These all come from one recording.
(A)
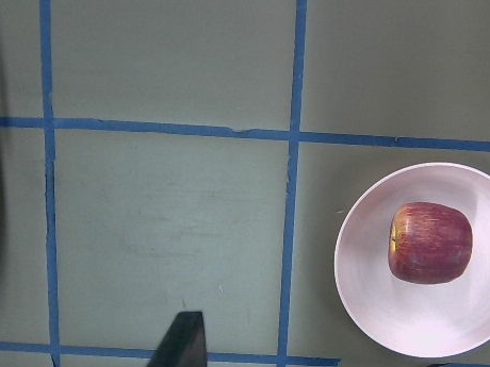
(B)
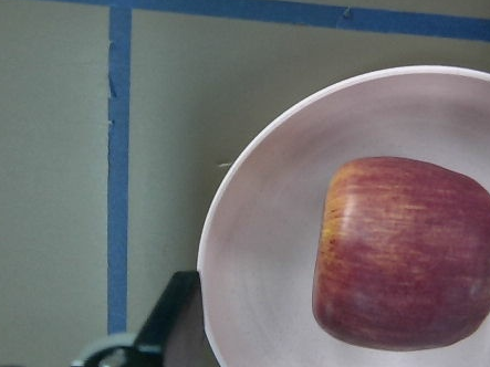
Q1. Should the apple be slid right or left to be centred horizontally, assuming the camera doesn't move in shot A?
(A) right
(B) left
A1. B

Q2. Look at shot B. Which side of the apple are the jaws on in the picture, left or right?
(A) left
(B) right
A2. A

